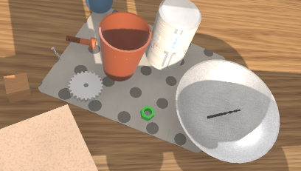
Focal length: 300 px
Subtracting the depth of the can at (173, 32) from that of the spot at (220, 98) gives 8 cm.
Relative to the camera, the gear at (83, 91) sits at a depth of 48 cm.
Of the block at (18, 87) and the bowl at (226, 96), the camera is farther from the bowl.
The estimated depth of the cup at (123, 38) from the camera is 49 cm.
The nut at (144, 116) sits 47 cm from the camera.
